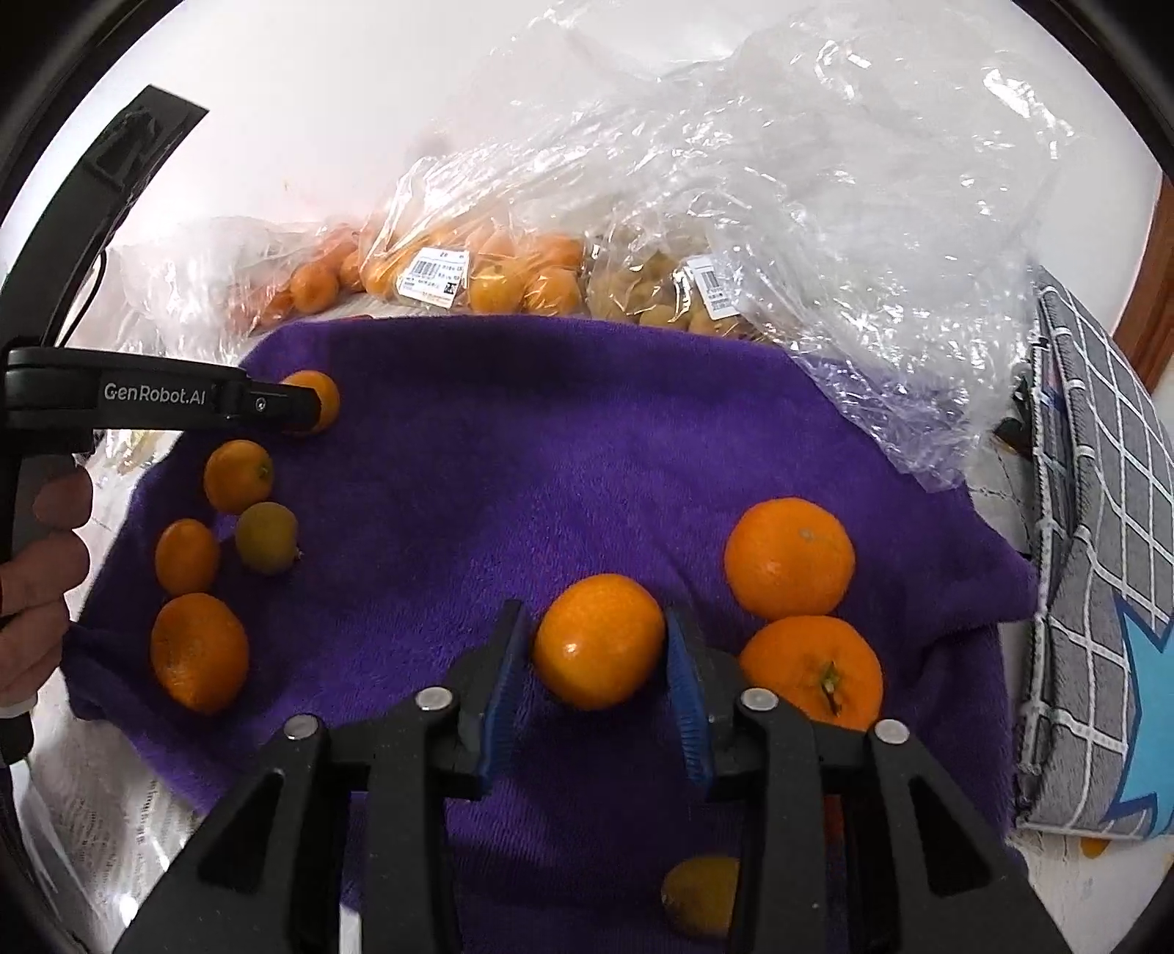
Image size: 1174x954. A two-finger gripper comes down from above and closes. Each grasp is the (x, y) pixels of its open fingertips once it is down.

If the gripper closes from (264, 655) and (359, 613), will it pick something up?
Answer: No

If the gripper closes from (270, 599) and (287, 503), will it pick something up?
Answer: Yes

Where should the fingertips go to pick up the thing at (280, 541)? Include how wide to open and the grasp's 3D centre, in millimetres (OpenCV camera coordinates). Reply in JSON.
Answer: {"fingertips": [[238, 570], [315, 526]], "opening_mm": 40, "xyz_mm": [-124, 19, 142]}

